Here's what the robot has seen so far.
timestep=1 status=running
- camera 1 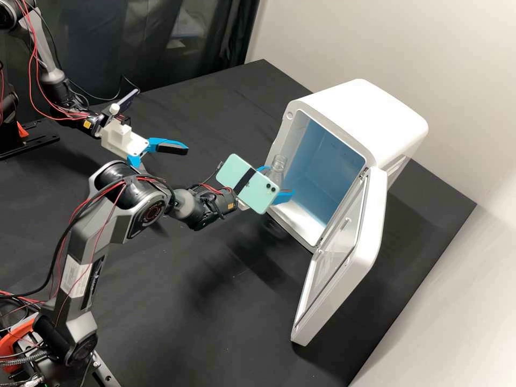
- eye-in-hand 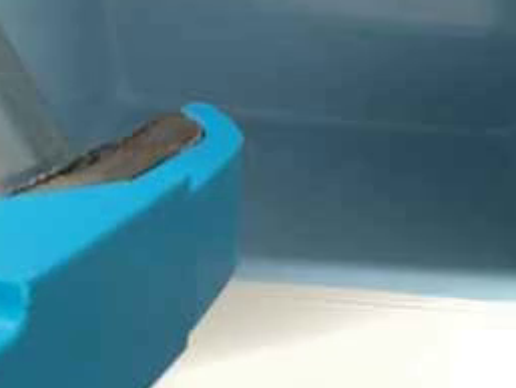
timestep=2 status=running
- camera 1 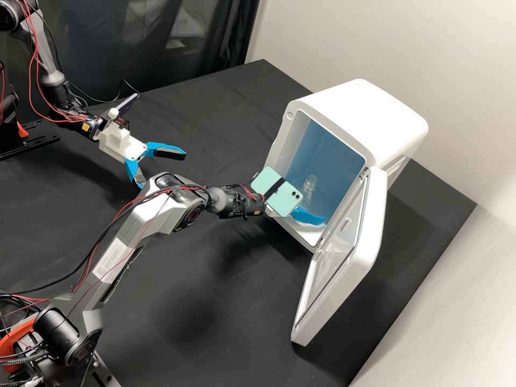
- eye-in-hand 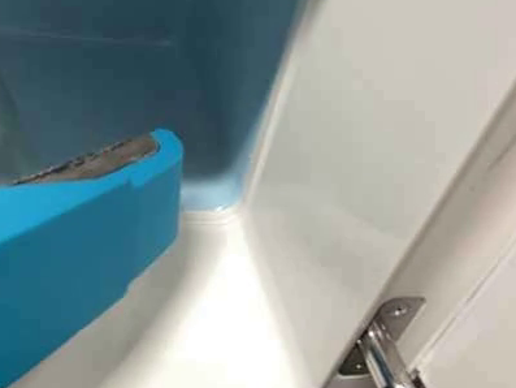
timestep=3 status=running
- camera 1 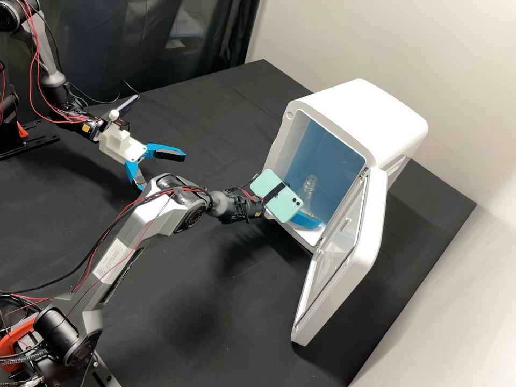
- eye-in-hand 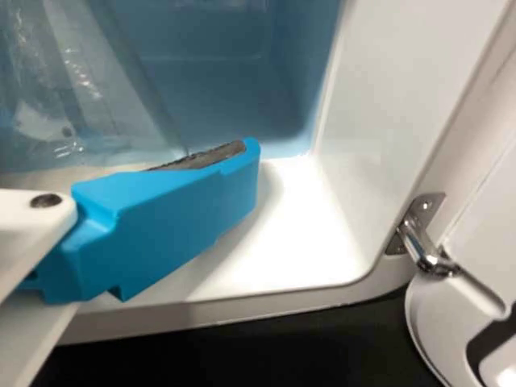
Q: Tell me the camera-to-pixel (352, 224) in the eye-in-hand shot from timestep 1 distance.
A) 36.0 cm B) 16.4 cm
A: A)
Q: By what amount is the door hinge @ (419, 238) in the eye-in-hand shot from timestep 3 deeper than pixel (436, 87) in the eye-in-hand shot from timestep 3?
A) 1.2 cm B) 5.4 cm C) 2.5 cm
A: C)
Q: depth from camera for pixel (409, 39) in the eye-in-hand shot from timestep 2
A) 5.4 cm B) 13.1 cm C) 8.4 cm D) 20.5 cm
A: B)
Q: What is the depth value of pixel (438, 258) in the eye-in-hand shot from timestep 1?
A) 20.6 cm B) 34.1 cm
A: B)
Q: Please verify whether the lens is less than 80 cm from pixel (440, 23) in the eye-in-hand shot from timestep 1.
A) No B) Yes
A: B)
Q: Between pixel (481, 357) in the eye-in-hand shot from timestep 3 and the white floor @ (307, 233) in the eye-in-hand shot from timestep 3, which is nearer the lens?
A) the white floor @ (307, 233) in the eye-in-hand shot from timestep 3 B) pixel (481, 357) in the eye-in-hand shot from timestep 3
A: B)
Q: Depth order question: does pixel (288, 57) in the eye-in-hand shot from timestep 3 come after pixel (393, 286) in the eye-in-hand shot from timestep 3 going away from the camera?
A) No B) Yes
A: B)
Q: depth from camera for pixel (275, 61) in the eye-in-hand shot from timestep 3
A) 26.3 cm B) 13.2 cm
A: A)
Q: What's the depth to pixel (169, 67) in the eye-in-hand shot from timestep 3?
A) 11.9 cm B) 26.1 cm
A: B)
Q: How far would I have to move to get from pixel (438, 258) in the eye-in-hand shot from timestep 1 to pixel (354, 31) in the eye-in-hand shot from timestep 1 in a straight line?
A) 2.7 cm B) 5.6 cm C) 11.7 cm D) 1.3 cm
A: C)
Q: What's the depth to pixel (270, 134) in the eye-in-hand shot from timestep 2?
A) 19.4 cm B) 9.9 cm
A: A)
